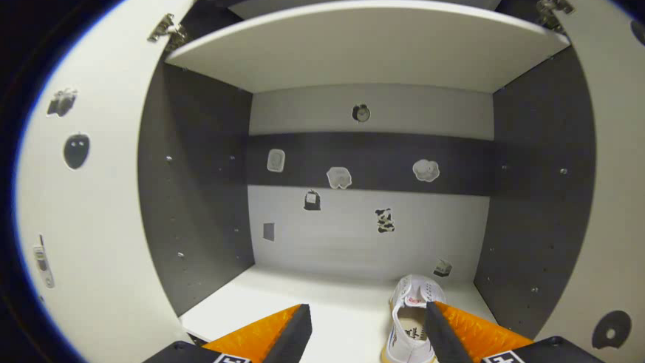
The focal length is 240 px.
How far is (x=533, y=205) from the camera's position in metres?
0.212

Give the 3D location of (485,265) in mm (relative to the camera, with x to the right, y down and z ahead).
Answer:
(301, 177, 341)

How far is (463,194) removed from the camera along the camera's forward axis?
1.279ft

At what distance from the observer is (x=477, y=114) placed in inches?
14.62

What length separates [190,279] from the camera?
0.320 m

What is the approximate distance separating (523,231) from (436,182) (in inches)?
7.98

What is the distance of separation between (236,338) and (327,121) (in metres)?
0.442

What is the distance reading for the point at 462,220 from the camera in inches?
15.40

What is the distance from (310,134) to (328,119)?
0.166ft

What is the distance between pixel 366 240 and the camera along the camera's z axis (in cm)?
45.2

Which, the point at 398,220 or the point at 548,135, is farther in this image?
the point at 398,220

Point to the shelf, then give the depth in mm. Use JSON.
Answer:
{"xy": [335, 333], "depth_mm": 276}

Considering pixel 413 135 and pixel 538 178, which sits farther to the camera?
pixel 413 135

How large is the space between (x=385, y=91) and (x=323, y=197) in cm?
27.3

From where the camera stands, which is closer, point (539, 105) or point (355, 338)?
point (539, 105)

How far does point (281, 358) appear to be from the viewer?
79 mm

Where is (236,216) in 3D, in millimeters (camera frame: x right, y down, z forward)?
(-184, 80, 474)

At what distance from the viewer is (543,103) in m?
0.180
